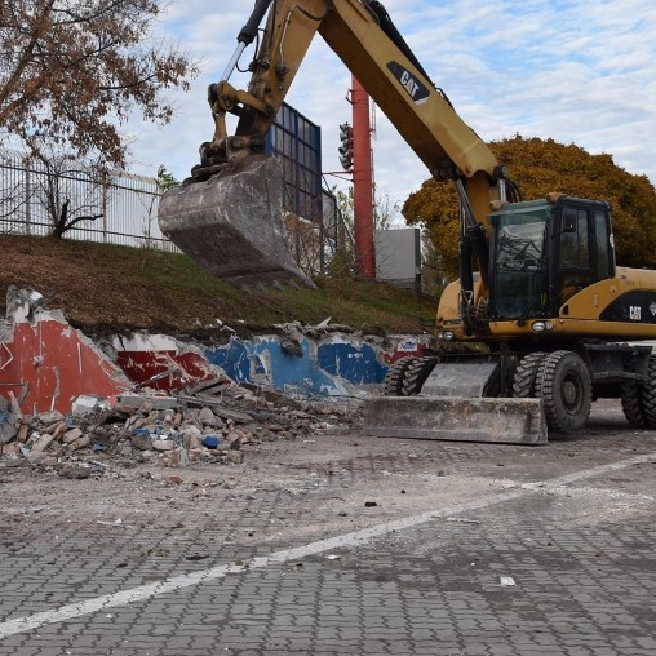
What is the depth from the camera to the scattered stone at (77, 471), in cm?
1072.7
